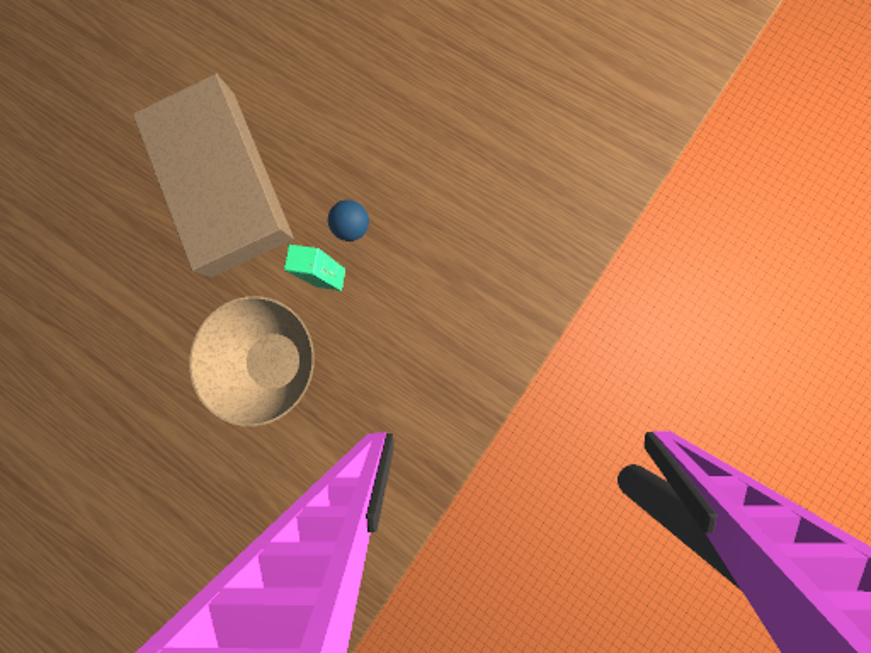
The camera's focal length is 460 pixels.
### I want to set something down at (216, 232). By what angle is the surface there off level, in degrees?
0

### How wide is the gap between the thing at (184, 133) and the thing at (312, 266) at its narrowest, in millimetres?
36

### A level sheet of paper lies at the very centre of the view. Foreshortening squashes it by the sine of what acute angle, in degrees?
83

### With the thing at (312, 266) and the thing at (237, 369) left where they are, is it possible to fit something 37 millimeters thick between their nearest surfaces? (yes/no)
No.

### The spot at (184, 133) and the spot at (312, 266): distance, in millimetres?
194

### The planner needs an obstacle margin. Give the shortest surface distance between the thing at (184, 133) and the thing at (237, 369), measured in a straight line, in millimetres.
49

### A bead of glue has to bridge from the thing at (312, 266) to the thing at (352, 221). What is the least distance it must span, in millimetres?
22

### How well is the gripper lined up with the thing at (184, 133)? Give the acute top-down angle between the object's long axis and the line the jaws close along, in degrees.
67

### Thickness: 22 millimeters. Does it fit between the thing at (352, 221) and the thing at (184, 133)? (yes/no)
Yes.

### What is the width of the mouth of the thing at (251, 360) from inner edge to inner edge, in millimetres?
100

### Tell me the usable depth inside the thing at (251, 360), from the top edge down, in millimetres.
39

